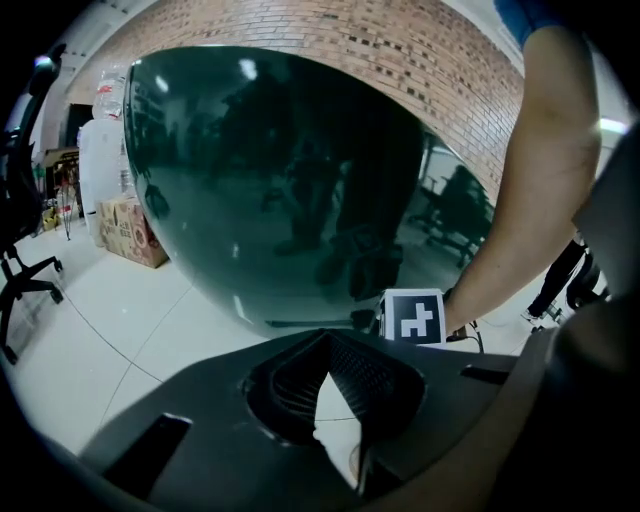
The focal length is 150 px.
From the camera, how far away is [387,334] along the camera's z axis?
0.132m

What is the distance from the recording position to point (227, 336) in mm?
375

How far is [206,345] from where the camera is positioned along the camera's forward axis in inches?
12.96

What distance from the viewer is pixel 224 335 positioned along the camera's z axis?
374 millimetres

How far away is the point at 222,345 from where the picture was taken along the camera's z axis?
13.67 inches
